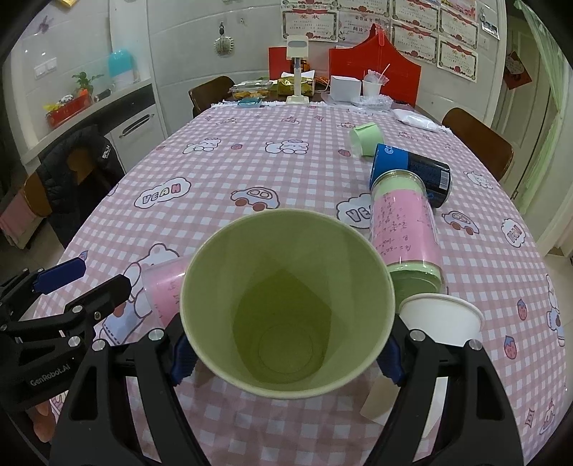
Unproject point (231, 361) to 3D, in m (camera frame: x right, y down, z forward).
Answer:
(-0.026, 0.062, 0.092)

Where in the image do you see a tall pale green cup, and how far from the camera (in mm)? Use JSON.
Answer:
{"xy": [287, 305], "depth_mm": 139}

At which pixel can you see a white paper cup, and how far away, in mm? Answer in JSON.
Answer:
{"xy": [441, 317], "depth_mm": 102}

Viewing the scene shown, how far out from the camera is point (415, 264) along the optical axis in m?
0.130

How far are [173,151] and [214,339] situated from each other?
43.3 cm

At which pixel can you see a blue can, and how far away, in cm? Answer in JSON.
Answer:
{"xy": [425, 170], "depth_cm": 23.1}

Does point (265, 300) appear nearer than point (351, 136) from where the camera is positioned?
Yes

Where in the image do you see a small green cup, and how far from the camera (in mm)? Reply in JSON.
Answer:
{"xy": [367, 139], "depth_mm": 326}

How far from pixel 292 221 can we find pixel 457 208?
12.38 inches

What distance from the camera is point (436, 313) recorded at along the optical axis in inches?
4.13

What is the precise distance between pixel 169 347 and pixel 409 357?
0.093 meters

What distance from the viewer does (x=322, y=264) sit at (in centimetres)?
11.3

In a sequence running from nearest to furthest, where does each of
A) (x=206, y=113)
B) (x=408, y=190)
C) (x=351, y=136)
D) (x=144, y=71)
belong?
1. (x=408, y=190)
2. (x=351, y=136)
3. (x=206, y=113)
4. (x=144, y=71)

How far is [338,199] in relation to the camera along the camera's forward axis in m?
0.279

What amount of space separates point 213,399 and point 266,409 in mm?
41

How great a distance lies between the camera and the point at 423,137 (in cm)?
46.4

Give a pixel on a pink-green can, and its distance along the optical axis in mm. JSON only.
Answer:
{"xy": [405, 233], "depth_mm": 151}

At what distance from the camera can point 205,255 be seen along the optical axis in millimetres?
89

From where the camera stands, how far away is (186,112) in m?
1.161

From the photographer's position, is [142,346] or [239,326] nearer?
[142,346]

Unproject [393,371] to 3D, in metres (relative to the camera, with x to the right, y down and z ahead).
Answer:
(0.041, 0.053, 0.066)

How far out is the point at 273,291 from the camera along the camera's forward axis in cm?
13.1
